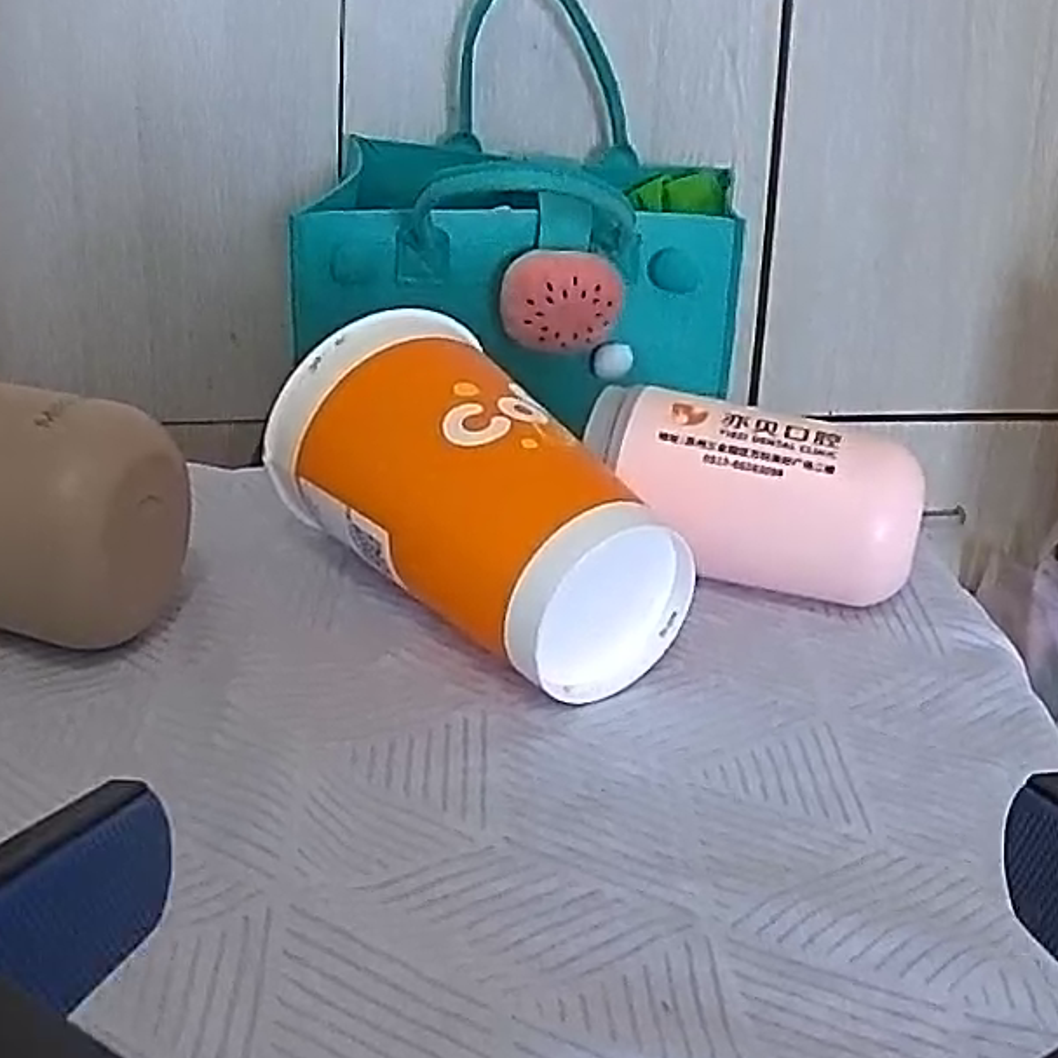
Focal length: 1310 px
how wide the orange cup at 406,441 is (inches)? 2.7 inches
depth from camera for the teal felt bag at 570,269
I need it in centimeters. 81.4 centimeters
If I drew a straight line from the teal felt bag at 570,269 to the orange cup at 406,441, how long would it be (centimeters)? 43.7 centimeters
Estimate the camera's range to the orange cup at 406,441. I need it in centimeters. 39.9 centimeters
